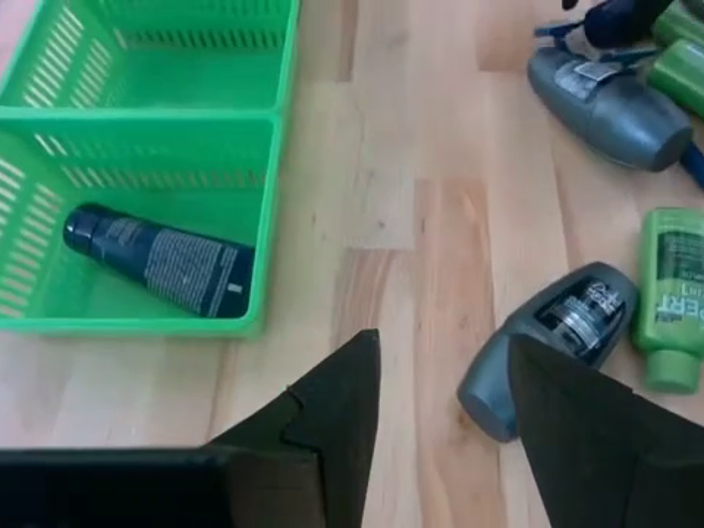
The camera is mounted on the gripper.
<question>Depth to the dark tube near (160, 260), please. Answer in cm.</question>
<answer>Its depth is about 24 centimeters.</answer>
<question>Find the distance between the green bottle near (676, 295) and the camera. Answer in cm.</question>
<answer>Around 22 centimeters.</answer>
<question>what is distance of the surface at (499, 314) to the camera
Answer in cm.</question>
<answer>Around 25 centimeters.</answer>
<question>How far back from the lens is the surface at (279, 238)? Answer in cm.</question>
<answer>28 centimeters from the camera.</answer>
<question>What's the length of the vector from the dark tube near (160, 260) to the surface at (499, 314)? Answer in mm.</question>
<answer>Looks like 175 millimeters.</answer>
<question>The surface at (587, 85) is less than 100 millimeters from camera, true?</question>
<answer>no</answer>
